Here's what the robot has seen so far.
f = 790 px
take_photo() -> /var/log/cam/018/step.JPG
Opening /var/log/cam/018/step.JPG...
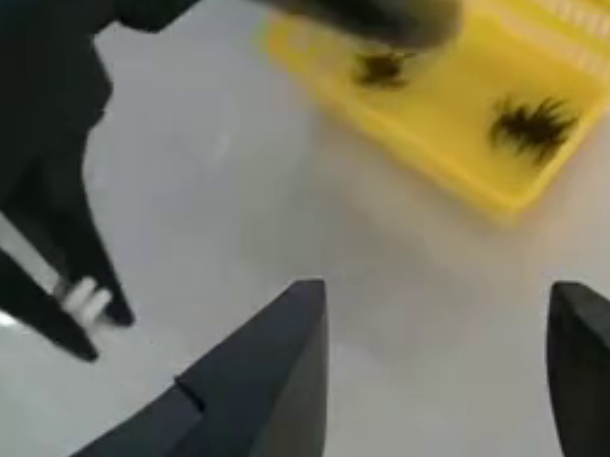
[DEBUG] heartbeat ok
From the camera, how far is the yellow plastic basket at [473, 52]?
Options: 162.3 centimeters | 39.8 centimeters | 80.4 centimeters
39.8 centimeters
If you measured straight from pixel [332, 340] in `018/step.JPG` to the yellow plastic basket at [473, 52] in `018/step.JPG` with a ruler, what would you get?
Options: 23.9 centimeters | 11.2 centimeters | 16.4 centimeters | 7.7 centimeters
16.4 centimeters
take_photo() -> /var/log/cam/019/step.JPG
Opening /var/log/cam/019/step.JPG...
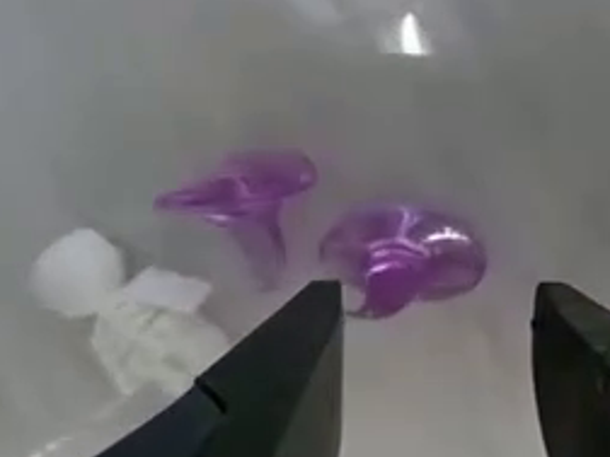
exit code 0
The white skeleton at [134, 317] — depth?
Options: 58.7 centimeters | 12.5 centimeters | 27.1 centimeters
12.5 centimeters
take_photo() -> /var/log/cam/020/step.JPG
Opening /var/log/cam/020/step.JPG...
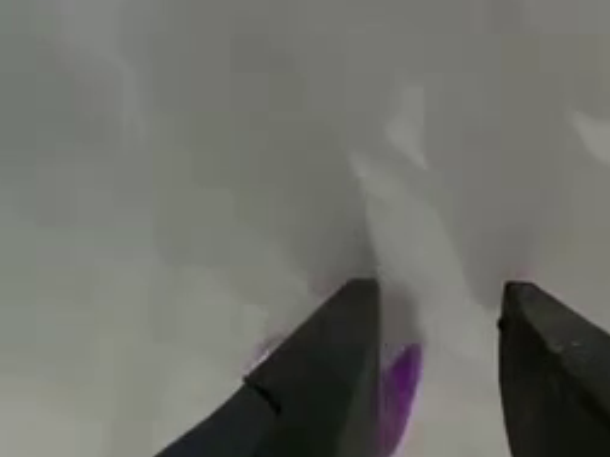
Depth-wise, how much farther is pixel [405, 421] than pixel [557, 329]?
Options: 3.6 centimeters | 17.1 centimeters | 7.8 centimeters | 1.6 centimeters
3.6 centimeters
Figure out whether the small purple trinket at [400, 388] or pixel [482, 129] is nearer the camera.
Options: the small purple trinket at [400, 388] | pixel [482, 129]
pixel [482, 129]
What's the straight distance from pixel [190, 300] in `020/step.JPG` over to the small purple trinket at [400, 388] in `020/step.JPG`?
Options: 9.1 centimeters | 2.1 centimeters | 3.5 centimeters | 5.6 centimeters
3.5 centimeters
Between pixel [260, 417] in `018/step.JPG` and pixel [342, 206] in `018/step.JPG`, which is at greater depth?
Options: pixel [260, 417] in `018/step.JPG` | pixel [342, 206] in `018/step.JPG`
pixel [342, 206] in `018/step.JPG`
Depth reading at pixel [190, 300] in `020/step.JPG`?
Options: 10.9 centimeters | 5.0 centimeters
10.9 centimeters
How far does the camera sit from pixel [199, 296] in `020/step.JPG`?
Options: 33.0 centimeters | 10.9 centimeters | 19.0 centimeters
10.9 centimeters
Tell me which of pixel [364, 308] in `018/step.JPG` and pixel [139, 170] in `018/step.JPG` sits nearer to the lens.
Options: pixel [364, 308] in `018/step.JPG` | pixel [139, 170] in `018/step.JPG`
pixel [364, 308] in `018/step.JPG`
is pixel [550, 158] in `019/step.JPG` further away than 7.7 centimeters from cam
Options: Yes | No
Yes
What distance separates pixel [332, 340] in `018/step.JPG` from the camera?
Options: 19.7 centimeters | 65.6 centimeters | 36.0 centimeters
36.0 centimeters
